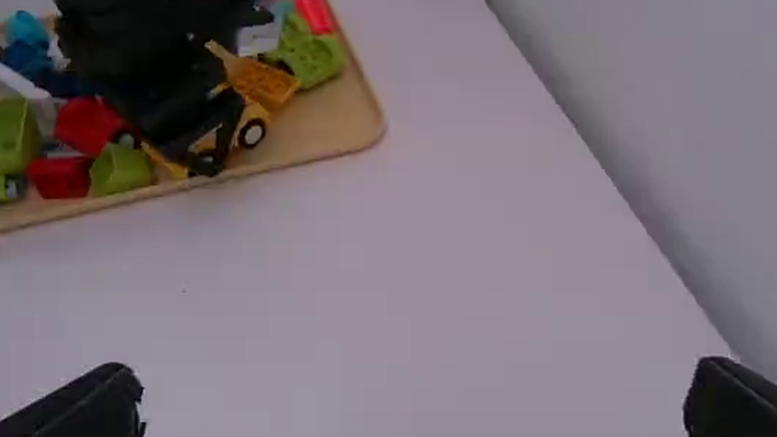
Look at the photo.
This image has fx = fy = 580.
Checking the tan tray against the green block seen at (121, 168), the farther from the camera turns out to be the tan tray.
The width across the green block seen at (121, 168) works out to 4.6 centimetres.
